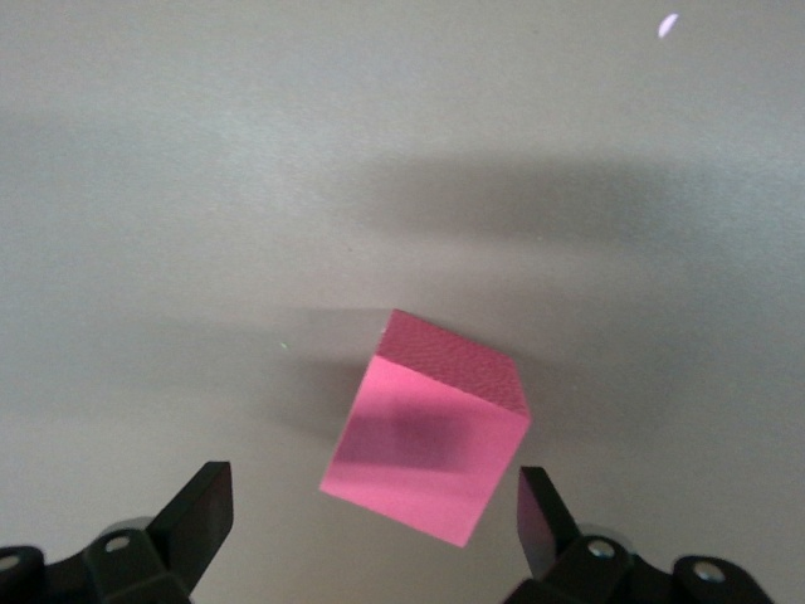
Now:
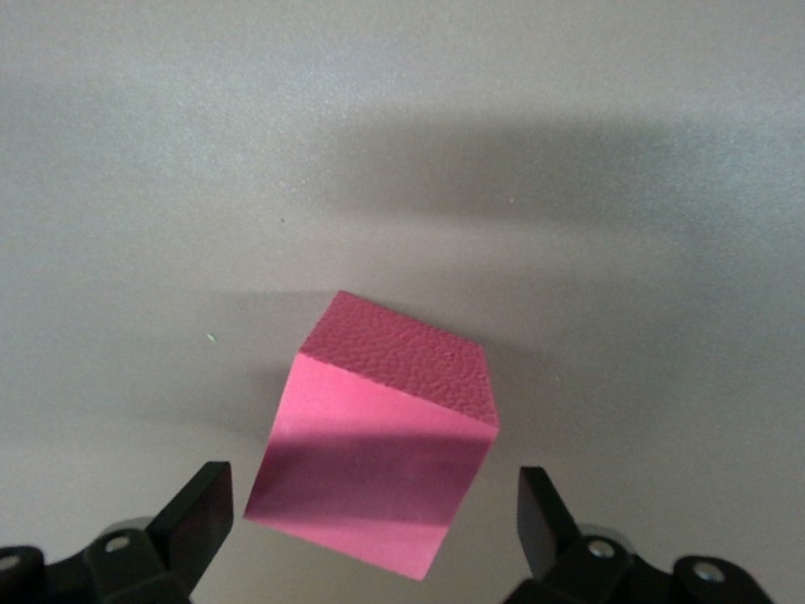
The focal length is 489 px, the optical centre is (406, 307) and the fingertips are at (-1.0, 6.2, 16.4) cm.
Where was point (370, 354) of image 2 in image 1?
[427, 359]
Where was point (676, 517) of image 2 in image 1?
[678, 516]
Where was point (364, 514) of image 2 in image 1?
[418, 488]
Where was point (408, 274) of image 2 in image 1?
[451, 297]
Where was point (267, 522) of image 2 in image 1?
[339, 492]
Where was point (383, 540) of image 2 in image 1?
[432, 511]
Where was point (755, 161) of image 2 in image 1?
[741, 210]
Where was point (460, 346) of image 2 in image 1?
[495, 357]
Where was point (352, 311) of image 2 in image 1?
[407, 325]
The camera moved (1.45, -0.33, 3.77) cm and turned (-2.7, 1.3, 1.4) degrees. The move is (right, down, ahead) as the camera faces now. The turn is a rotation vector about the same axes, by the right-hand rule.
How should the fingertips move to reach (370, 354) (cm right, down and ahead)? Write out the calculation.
Match in image 1: (427, 359)
Lens distortion: small
With the camera's turn undone = (427, 359) rotated by (2.7, -1.3, -1.4) degrees = (417, 335)
Disparity in x = 417 − 370 = 47 px
Pixels from centre = 417 − 406 = 11 px
Depth = (focal length × move right − pixels from centre × move ahead) / disparity = (489 × 1.45 − 11 × 3.77) / 47 = (709.05 − 41.47) / 47 = 667.58 / 47 = 14.2 cm
Right of the camera = (x − centre x) × depth / focal length = (370 − 406) × 14.2 / 489 = -1.0 cm
Down from the camera = (y − centre y) × depth / focal length = (354 − 307) × 14.2 / 489 = 1.4 cm
Offset = (right, down, depth) − fingertips = (-1.0, 1.4, 14.2) − (-1.0, 6.2, 16.4) = (0.0, -4.8, -2.2) cm
Between the fingers? no
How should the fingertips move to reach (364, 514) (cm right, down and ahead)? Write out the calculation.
Match in image 1: (418, 488)
Lens distortion: small
With the camera's turn undone = (418, 488) rotated by (2.7, -1.3, -1.4) degrees = (411, 462)
Disparity in y = 462 − 514 = -52 px
Pixels from centre = 462 − 307 = 155 px
Depth = (focal length × move down − pixels from centre × move ahead) / disparity = (489 × (-0.33) − 155 × 3.77) / (-52) = (-161.37 − 584.35) / (-52) = -745.72 / (-52) = 14.3 cm
Right of the camera = (x − centre x) × depth / focal length = (364 − 406) × 14.3 / 489 = -1.2 cm
Down from the camera = (y − centre y) × depth / focal length = (514 − 307) × 14.3 / 489 = 6.1 cm
Offset = (right, down, depth) − fingertips = (-1.2, 6.1, 14.3) − (-1.0, 6.2, 16.4) = (-0.2, -0.1, -2.1) cm
Between the fingers? yes
